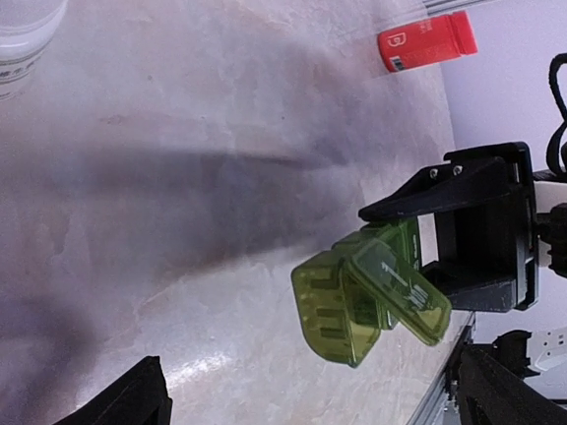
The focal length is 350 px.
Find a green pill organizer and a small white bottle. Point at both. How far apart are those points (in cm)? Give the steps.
Green pill organizer: at (362, 285), depth: about 11.0 cm
Small white bottle: at (32, 25), depth: about 5.3 cm
Difference across the image: about 10.4 cm
Depth difference = 11.0 - 5.3 = 5.7 cm
Distance = sqrt(difference across the image^2 + depth difference^2) = sqrt(10.4^2 + 5.7^2) = 11.9 cm
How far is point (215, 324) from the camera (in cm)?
14.6
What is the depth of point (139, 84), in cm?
12.5
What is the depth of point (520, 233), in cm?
16.7
